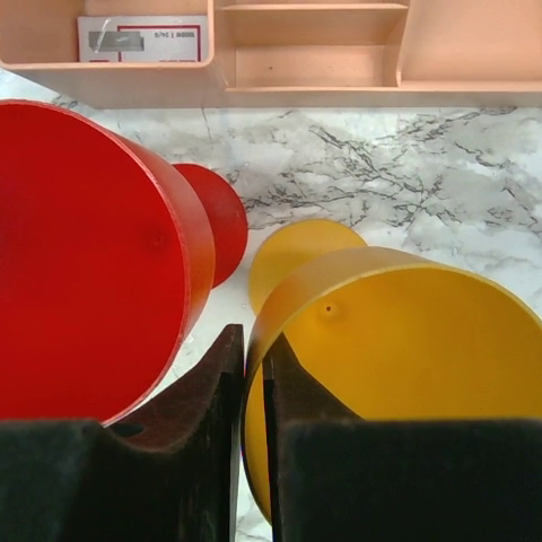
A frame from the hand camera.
If you had to point to where the red cup isn't, would you point left or right of centre?

right

Would tapping the organiser located at (375,53) from the left move it closer to the middle of the image?

no

Which way should the red cup slide to get farther from the centre of the photo, right or left?

left

